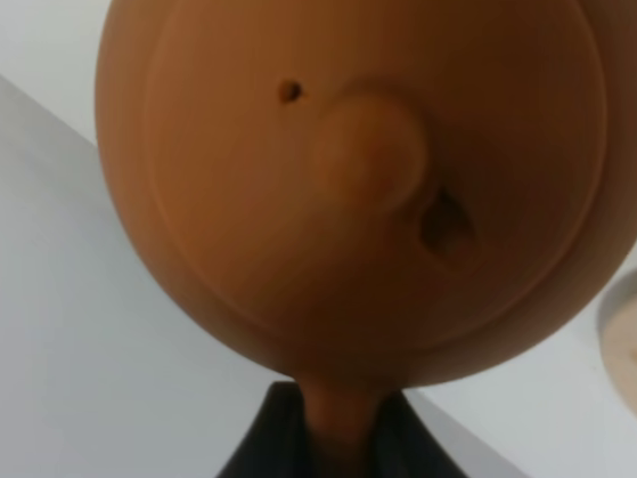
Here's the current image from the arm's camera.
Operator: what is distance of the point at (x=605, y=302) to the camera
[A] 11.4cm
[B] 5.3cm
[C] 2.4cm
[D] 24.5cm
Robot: [D] 24.5cm
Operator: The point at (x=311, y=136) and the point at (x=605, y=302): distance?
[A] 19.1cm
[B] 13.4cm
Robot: [A] 19.1cm
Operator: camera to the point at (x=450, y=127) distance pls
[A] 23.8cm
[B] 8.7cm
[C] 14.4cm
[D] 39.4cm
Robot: [B] 8.7cm
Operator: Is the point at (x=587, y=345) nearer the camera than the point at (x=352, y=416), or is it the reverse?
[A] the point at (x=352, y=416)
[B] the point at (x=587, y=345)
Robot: [A] the point at (x=352, y=416)
